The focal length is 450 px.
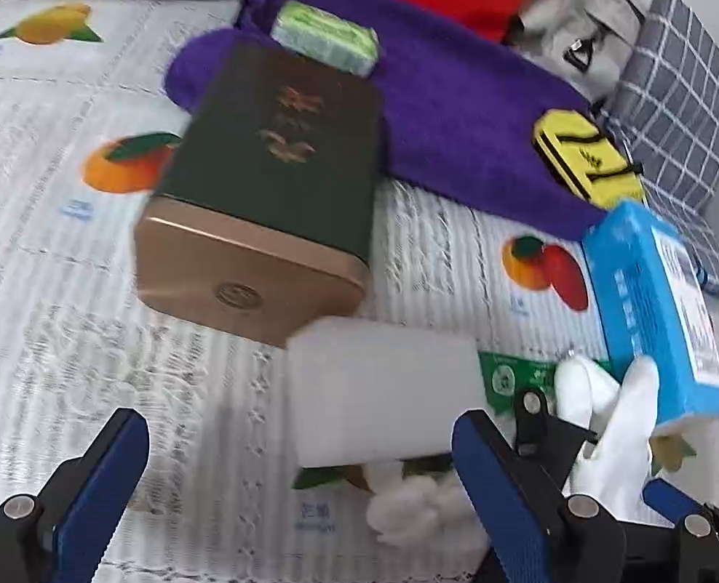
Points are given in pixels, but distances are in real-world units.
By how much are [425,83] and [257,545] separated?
0.345 m

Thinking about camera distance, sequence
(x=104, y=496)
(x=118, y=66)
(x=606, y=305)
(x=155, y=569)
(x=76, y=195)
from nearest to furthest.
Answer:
(x=104, y=496) < (x=155, y=569) < (x=76, y=195) < (x=118, y=66) < (x=606, y=305)

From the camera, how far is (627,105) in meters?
0.366

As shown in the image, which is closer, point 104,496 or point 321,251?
point 104,496

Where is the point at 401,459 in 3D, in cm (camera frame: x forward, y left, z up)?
(15.3, -1.6, -6.0)

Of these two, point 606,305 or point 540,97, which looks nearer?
point 606,305

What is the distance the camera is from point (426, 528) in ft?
0.515

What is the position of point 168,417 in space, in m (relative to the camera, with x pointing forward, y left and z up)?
(0.155, 0.072, -0.049)

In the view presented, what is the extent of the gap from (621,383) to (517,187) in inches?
5.79

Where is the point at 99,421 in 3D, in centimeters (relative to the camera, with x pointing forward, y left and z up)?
(14.2, 9.6, -4.9)

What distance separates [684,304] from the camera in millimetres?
248

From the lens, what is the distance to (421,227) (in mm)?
256

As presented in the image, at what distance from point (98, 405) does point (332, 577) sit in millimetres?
113

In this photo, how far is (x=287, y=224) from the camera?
14.1cm

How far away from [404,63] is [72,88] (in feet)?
0.858

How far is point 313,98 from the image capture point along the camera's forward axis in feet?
0.587

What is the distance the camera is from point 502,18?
369mm

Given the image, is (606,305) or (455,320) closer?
(455,320)

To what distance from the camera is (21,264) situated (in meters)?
0.155

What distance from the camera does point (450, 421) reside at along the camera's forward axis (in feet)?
0.534

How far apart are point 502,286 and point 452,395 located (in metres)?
0.117

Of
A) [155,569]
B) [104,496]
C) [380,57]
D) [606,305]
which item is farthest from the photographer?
[380,57]

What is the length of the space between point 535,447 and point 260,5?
309 mm
